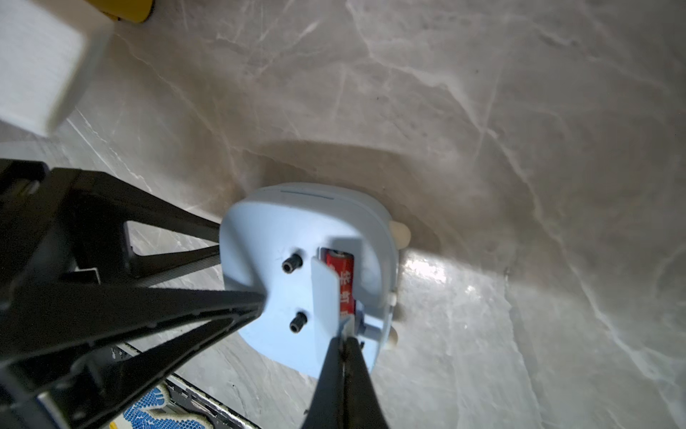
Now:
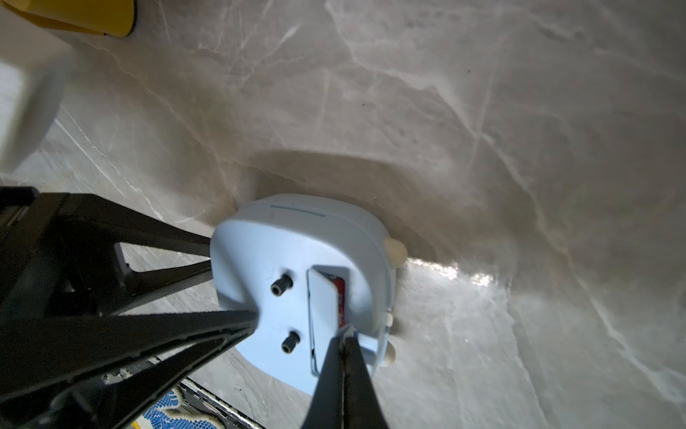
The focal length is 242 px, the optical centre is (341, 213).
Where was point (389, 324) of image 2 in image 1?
[393, 304]
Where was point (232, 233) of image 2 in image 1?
[244, 215]
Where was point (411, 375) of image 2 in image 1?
[410, 364]
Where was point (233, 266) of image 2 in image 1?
[243, 247]
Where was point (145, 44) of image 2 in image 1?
[161, 32]
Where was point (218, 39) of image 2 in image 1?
[238, 30]
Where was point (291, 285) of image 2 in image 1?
[300, 265]
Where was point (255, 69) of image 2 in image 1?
[273, 61]
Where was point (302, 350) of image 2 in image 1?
[309, 331]
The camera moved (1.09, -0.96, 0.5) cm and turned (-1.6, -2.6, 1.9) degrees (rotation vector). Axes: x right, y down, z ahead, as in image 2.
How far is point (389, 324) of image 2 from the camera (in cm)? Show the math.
Same point in image 1: (393, 304)
Lens distortion: small, but non-square pixels can throw off triangulation
Estimated depth ≈ 11.5 cm
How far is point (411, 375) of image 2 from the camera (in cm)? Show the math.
Same point in image 1: (410, 364)
Lens distortion: small, but non-square pixels can throw off triangulation
Estimated depth ≈ 14.6 cm
